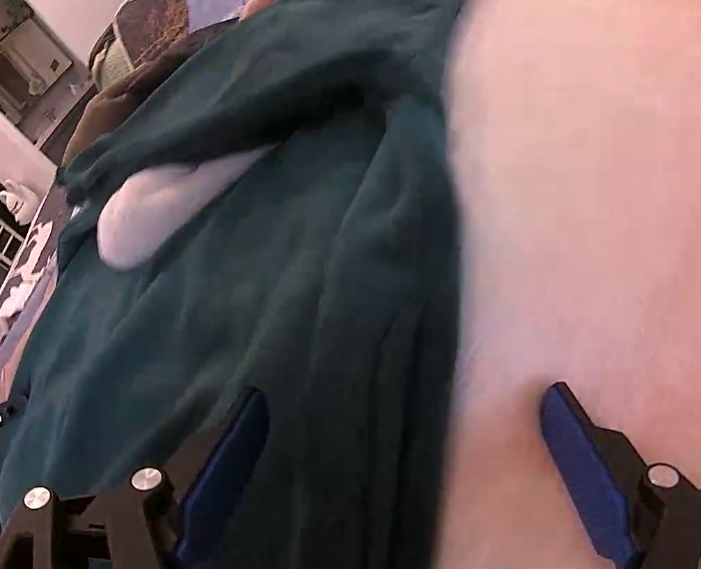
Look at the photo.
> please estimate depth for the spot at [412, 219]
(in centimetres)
13.8 centimetres.
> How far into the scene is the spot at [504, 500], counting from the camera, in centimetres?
9.3 centimetres.
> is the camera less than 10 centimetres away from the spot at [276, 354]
No.
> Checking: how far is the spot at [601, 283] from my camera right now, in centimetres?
10.5 centimetres.
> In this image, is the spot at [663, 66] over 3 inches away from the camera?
Yes.
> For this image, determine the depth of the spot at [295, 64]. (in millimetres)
217 millimetres.
